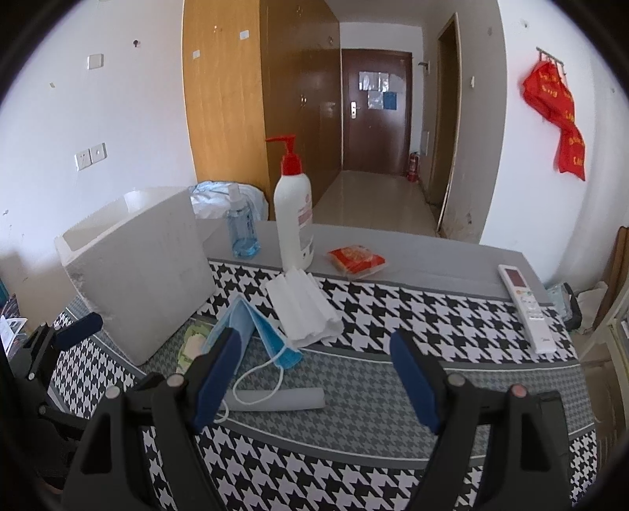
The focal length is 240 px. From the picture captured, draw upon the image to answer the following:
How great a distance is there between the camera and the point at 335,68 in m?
2.359

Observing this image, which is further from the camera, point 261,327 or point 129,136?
point 129,136

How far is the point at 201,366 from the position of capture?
0.260 feet

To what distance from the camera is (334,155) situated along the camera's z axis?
2994 millimetres

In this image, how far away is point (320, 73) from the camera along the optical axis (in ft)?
6.165

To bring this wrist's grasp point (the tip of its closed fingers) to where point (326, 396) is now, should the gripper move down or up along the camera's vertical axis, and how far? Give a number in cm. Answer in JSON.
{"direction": "down", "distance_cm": 8.8}

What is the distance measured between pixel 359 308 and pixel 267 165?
49.67 inches

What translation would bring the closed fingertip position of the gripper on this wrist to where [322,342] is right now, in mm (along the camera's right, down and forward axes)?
(7, 49, 135)

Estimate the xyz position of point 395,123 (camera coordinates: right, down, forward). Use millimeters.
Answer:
(1171, -2111, 2928)

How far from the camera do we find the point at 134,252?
19.7 cm

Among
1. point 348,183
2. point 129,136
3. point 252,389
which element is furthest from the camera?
point 348,183

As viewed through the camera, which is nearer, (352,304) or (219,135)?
(352,304)

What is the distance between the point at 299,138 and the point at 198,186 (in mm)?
856

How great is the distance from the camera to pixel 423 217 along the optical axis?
2.220 m

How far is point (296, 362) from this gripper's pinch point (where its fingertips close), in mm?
128

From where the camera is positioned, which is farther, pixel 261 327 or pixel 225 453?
pixel 261 327

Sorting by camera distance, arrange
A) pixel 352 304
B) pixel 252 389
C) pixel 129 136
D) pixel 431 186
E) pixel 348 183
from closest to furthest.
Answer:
pixel 252 389 → pixel 352 304 → pixel 129 136 → pixel 431 186 → pixel 348 183

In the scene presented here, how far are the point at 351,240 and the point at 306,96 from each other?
1.856 metres

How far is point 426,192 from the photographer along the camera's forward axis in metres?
2.539

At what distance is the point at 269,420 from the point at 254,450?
0.034 meters

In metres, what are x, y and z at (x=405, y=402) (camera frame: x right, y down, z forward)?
(0.089, 0.132, 0.197)

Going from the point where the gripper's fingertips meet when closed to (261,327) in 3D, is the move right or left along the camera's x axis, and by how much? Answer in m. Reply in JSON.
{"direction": "left", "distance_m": 0.057}

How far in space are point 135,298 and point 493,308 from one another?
0.467 meters

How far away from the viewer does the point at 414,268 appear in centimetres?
36.6

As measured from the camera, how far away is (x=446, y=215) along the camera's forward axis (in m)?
1.759

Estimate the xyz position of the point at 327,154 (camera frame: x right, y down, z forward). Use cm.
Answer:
(14.8, -134.7, 264.4)

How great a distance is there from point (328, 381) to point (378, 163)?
12.175ft
